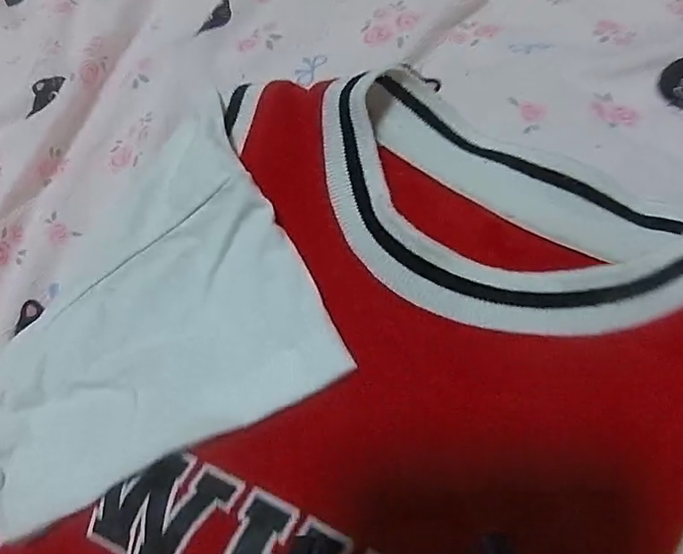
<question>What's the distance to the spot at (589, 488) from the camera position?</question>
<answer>126 millimetres</answer>
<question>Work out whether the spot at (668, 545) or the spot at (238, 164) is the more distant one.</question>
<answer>the spot at (238, 164)</answer>
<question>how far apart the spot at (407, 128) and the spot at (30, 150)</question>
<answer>189 millimetres</answer>
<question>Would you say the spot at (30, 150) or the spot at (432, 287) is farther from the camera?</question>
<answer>the spot at (30, 150)</answer>
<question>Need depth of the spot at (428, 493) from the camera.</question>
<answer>132 millimetres</answer>
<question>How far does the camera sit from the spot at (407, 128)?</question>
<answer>186 millimetres</answer>
